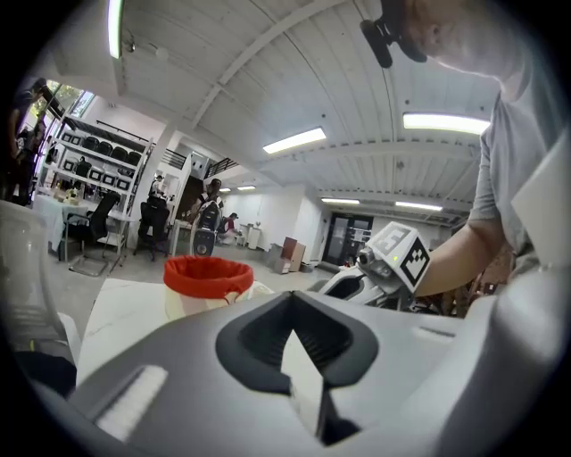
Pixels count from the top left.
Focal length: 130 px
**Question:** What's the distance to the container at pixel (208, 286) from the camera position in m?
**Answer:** 0.18 metres

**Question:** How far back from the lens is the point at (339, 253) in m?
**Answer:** 5.36 metres

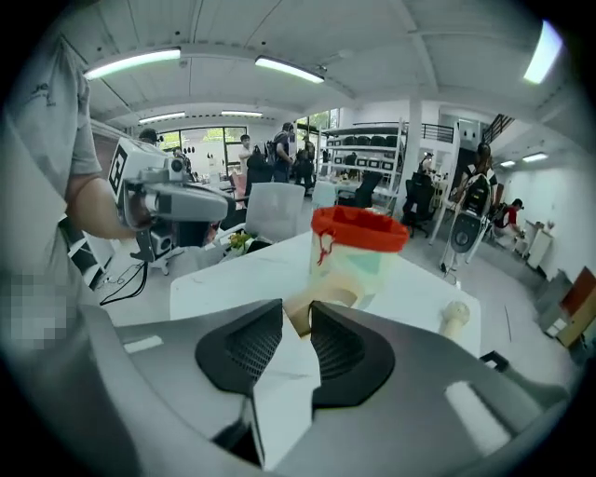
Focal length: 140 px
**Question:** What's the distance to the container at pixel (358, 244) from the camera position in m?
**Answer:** 0.19 metres

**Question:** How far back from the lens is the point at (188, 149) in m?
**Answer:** 3.94 metres

